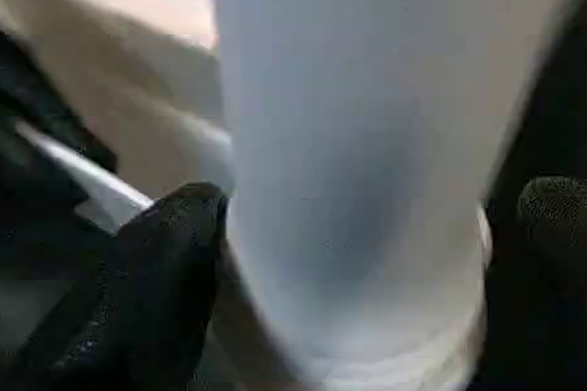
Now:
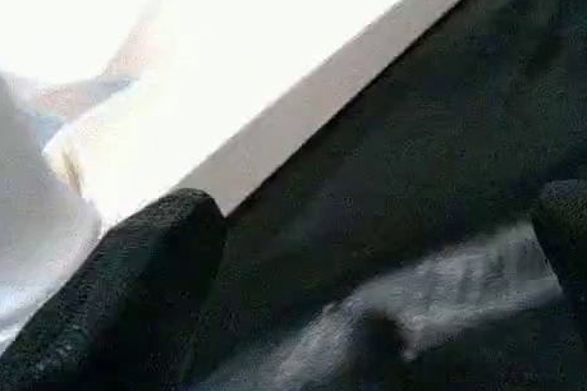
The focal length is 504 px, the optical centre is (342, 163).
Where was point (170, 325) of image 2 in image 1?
on the gripper
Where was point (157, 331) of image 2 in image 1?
on the gripper
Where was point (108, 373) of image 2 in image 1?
on the gripper
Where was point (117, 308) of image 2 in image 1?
on the gripper
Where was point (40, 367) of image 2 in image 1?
on the gripper
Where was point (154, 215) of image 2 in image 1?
on the gripper
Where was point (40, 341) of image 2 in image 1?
on the gripper
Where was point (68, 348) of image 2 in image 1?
on the gripper
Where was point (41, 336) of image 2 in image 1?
on the gripper
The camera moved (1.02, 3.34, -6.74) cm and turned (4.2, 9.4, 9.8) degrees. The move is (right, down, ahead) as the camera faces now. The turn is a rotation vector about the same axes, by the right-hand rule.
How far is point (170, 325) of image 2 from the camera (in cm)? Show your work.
Match in image 1: it moves with the camera, so can't triangulate
Depth ≈ 7.8 cm
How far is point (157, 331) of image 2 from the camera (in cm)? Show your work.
Match in image 1: it moves with the camera, so can't triangulate
Depth ≈ 7.4 cm
